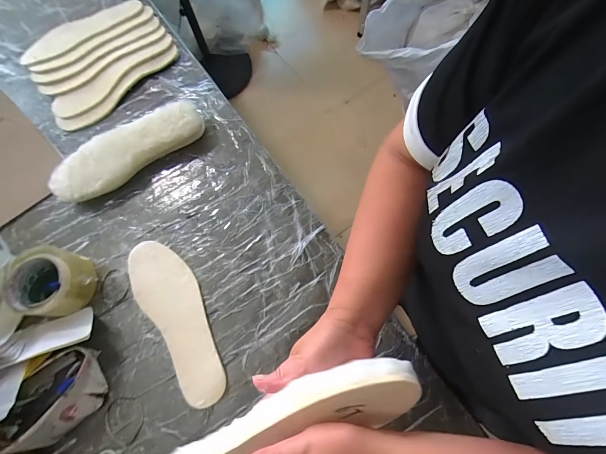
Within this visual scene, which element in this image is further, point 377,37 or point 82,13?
point 377,37

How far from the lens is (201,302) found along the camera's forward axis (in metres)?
0.528

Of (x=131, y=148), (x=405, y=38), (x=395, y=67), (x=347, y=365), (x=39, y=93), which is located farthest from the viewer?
(x=405, y=38)

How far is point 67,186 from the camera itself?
56.4 centimetres

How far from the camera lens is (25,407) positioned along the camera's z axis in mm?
458

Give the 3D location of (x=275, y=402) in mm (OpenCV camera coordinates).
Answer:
(-25, 159, 298)

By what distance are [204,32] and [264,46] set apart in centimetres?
32.2

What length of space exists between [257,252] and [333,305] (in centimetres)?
24.4

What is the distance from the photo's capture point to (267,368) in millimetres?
495

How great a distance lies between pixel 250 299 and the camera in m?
0.529

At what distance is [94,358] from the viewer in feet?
1.594

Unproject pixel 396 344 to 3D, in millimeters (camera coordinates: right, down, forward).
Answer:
(139, 174, 489)

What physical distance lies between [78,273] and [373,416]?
46.7cm

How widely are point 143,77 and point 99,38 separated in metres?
0.129

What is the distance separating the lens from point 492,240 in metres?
0.223

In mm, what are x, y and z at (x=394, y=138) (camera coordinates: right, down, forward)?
(102, -99, 368)

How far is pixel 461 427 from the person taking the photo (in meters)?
0.430

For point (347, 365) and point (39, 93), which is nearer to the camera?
point (347, 365)

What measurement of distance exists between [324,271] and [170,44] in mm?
566

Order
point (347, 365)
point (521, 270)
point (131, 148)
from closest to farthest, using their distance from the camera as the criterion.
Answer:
point (521, 270)
point (347, 365)
point (131, 148)

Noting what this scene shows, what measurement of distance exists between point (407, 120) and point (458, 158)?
0.091 metres

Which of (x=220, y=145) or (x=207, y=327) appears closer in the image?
(x=207, y=327)

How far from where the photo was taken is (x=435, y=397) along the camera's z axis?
45.2cm
